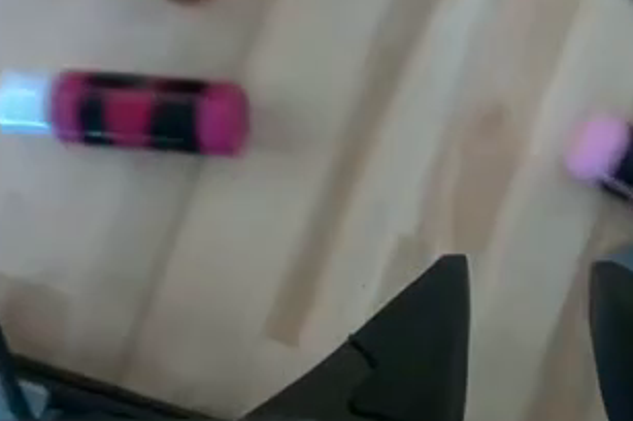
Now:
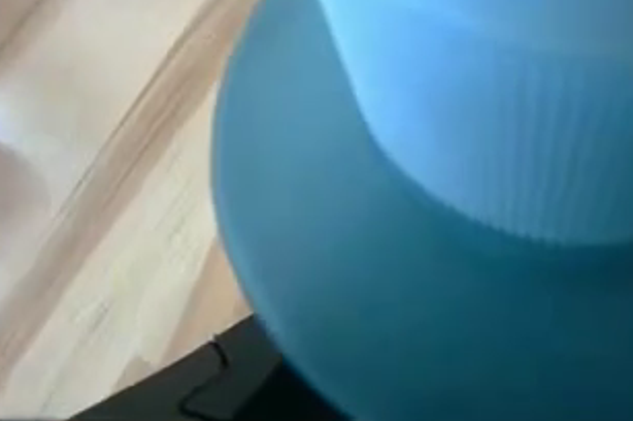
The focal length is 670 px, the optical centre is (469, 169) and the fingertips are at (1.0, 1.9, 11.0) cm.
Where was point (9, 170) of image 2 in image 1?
[289, 118]
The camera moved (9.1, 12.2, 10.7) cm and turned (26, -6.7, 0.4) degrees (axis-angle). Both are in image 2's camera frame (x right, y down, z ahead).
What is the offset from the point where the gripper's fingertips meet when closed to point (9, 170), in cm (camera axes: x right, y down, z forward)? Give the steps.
Same point in image 1: (289, 118)
Lens distortion: small
Without the rotation = (289, 118) rotated by (-26, 6.7, -0.4) degrees = (363, 434)
Disparity in x = 363 - 9 = 354 px
Pixels from centre = 363 - 469 = -106 px
Depth = (focal length * move right - pixels from centre * move ahead) / disparity = (670 * 9.1 - (-106) * 10.7) / 354 = (6097 - (-1134.2)) / 354 = 7231.2 / 354 = 20.4 cm
Right of the camera ≈ -14.2 cm
Down from the camera ≈ 0.0 cm
Offset = (right, down, depth) - fingertips = (-14.2, 0.0, 20.4) - (1.0, 1.9, 11.0) = (-15.2, -1.9, 9.4) cm
Between the fingers? no
